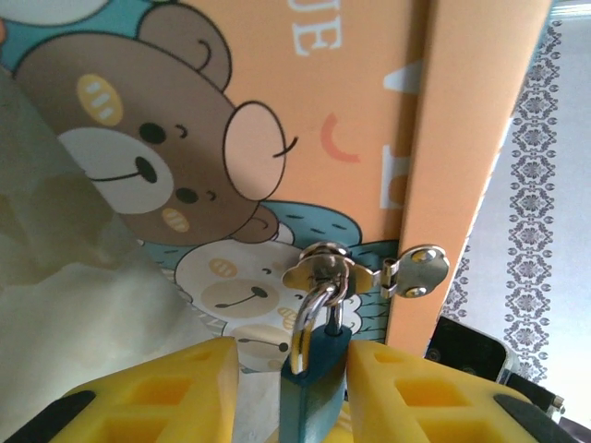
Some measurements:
Query: Looking at this photo, what's the depth of the small teal padlock seen at (314, 389)? Report lengths in cm.
Result: 8.0 centimeters
Query: Looking at this photo, what's the depth of pixel (278, 270)? Report lengths in cm.
Result: 9.1 centimeters
Query: Looking at this photo, what's the depth of the orange cartoon box seen at (305, 111)? Report lengths in cm.
Result: 5.4 centimeters
Query: Looking at this photo, what's the depth of pixel (29, 197)? Report lengths in cm.
Result: 8.2 centimeters
Query: Looking at this photo, what's the depth of pixel (355, 412)? Report lengths in cm.
Result: 8.4 centimeters
